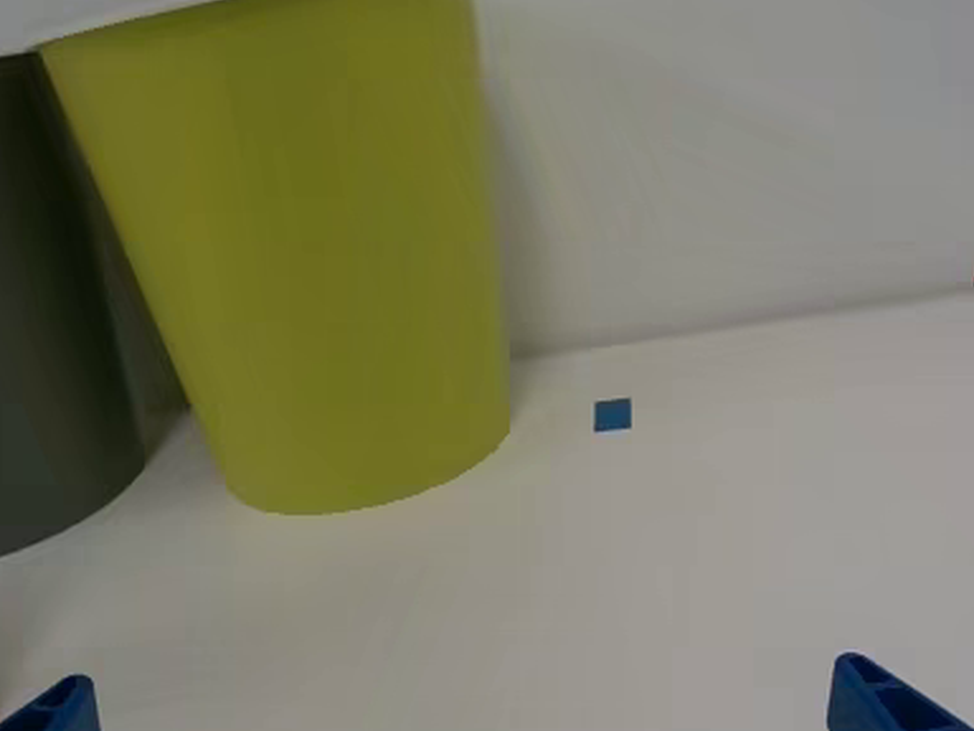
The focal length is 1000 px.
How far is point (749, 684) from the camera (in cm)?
30.7
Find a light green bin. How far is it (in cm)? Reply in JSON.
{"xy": [308, 237], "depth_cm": 41.2}
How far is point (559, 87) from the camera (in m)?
0.547
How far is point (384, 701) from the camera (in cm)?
33.5
